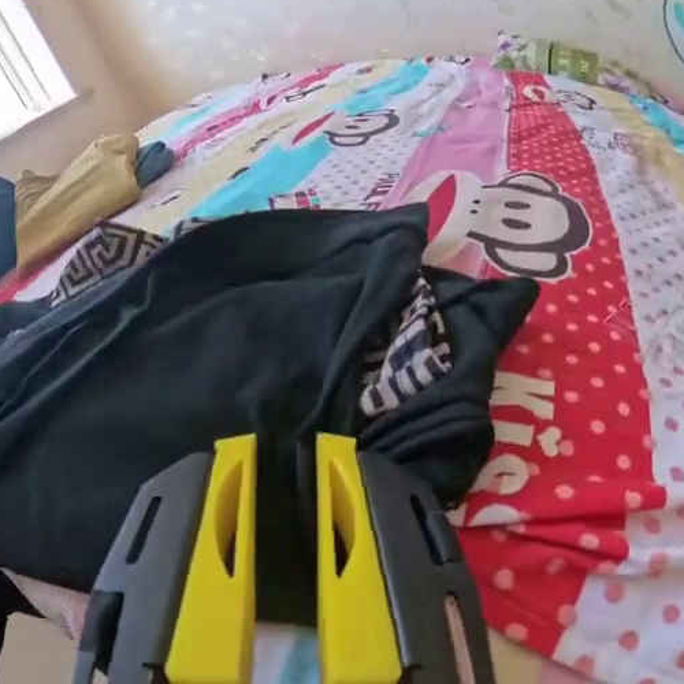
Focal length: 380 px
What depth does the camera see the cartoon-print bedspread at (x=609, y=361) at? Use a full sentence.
The cartoon-print bedspread at (x=609, y=361) has a depth from the camera of 19.1 cm.

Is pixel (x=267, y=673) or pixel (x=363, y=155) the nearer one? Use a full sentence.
In this photo, of pixel (x=267, y=673) and pixel (x=363, y=155), the one closer to the camera is pixel (x=267, y=673).

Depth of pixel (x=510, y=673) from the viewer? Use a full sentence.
The camera sees pixel (x=510, y=673) at a depth of 9.1 cm.

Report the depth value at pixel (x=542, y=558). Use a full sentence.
The z-distance from the camera to pixel (x=542, y=558) is 11.5 cm.

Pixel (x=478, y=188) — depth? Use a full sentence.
The depth at pixel (x=478, y=188) is 38.0 cm.

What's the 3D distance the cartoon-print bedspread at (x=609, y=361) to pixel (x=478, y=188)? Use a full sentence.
The vector from the cartoon-print bedspread at (x=609, y=361) to pixel (x=478, y=188) has a length of 24.9 cm.

